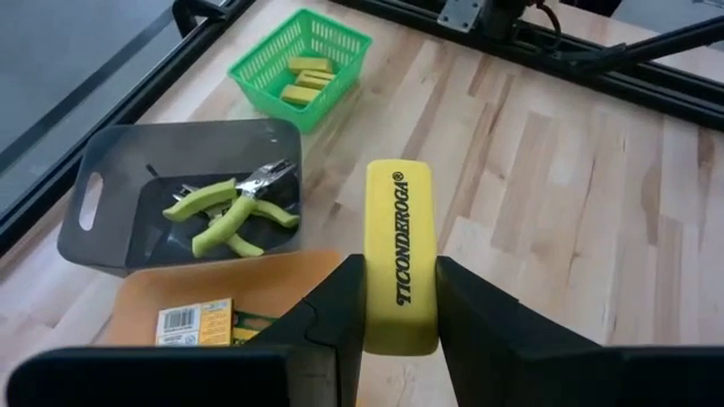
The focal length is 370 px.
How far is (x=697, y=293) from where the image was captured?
14.84 inches

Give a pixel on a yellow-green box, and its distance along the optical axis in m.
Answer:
(195, 322), 0.320 m

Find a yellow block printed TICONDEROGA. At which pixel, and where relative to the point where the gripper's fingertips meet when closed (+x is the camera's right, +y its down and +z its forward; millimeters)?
(398, 254), offset (-1, -6, -10)

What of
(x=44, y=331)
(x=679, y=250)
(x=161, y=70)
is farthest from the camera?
(x=161, y=70)

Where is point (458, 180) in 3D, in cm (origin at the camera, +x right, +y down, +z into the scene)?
(10.8, -3.3, 42.5)

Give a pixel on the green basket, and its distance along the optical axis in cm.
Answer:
[260,69], 45.1 cm

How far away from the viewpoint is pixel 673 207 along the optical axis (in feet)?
1.388

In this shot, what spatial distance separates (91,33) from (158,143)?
1.791 metres

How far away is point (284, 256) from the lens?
0.325m

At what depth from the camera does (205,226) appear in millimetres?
376

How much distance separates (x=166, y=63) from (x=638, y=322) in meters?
0.614

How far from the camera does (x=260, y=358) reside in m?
0.035

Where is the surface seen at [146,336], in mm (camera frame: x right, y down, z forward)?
(-192, 113, 320)

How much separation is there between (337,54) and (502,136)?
0.781 ft

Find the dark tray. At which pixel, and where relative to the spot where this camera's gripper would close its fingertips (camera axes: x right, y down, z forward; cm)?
(108, 221), offset (-25.6, -0.7, 23.8)

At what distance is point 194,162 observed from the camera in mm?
389

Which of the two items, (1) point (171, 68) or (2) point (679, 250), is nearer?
(2) point (679, 250)

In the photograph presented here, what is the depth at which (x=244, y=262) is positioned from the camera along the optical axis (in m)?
0.304

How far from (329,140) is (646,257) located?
0.375 meters

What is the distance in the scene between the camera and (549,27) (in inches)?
21.66

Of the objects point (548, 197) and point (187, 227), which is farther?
point (548, 197)
